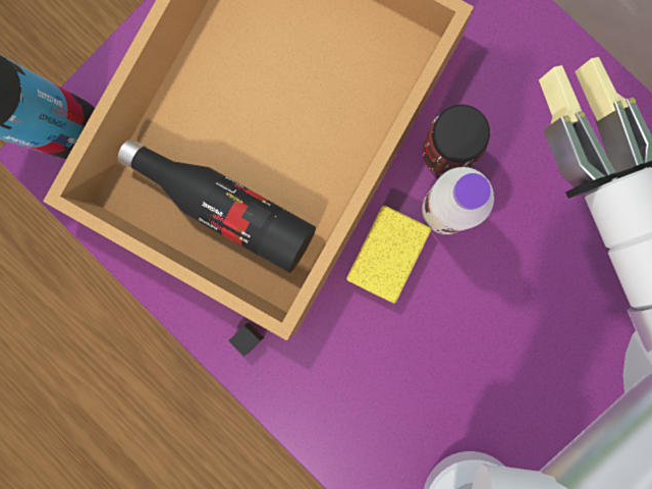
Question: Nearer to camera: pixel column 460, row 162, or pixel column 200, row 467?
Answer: pixel column 460, row 162

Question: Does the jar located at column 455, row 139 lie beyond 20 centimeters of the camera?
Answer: yes

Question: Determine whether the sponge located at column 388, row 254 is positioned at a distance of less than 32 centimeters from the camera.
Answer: no

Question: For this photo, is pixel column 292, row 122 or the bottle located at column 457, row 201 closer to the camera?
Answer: bottle located at column 457, row 201

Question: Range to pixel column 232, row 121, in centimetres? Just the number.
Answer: 66.9

